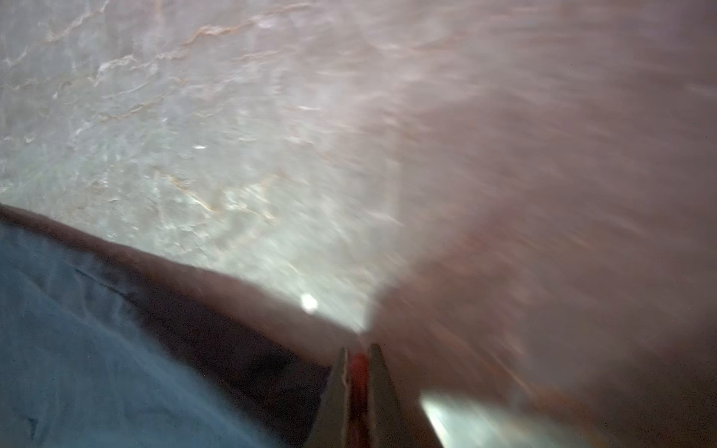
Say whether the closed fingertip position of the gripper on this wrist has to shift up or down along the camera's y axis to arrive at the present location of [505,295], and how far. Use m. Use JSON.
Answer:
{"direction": "up", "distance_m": 0.024}

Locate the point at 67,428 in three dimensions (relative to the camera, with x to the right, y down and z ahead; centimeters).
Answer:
(-18.9, 13.1, 16.6)

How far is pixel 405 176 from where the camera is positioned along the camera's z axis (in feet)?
0.340

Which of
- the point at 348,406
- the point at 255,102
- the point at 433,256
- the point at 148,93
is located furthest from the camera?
the point at 148,93

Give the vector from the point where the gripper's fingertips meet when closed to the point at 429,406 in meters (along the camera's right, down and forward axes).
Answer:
(0.031, 0.020, 0.006)

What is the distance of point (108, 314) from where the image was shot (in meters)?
0.156

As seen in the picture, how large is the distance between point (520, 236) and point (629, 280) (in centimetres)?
3.3

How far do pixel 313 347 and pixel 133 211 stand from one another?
5.42 inches

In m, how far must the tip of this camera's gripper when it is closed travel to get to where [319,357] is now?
0.027

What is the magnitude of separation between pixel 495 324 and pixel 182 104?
186 mm

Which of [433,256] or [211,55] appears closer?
[433,256]

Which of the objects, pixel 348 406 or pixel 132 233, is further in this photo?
pixel 132 233

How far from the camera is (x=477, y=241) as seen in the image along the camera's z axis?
0.095 metres

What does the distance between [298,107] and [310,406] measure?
5.02 inches

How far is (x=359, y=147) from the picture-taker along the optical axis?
11.0 centimetres

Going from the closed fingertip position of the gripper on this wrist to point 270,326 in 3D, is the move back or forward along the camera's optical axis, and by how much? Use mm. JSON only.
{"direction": "forward", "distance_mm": 29}

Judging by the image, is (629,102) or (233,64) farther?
(233,64)

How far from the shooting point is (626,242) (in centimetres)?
8.1

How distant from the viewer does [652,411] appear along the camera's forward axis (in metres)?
0.079

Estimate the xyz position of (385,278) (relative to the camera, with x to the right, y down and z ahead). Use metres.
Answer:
(0.013, 0.024, 0.106)

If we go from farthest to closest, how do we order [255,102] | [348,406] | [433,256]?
1. [255,102]
2. [433,256]
3. [348,406]

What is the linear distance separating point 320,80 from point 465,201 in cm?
8.1

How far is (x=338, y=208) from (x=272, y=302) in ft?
0.179

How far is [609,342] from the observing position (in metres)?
0.082

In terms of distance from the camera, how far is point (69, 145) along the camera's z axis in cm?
17.7

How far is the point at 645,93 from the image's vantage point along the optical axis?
0.262 ft

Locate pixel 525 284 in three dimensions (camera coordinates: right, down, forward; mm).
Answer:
(61, 22, 90)
